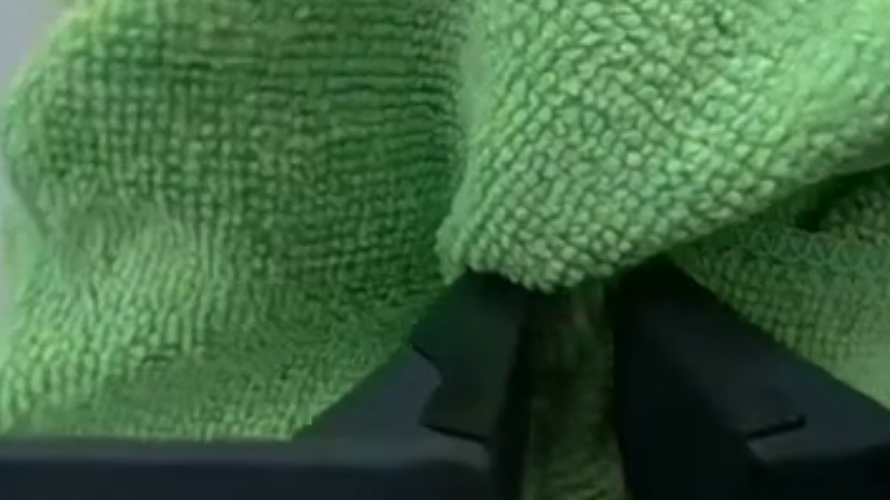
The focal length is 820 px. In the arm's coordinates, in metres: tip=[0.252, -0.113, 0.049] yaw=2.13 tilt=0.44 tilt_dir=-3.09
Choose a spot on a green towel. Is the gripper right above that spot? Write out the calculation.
Green towel: at (644, 33)
Where the gripper would land: (481, 240)
Offset right in the image ~ -0.005 m (measured in the arm's xy plane; from this camera angle, the point appears right of the landing spot)
Offset up in the image ~ 0.028 m
Image right, in the arm's axes = (cos(yaw), sin(yaw)) = (cos(2.13), sin(2.13)) = (-0.531, 0.848)
Image up, in the arm's axes = (-sin(yaw), cos(yaw)) = (-0.848, -0.531)
Move = offset right * image right + offset up * image up = -0.005 * (-0.531, 0.848) + 0.028 * (-0.848, -0.531) = (-0.021, -0.019) m
Goal = tip + move = (0.252, -0.113) + (-0.021, -0.019) = (0.231, -0.132) m
Length of the move = sqrt((-0.021)**2 + (-0.019)**2) = 0.028 m
Lined up (within 0.02 m)? 0.028 >= 0.02, so no
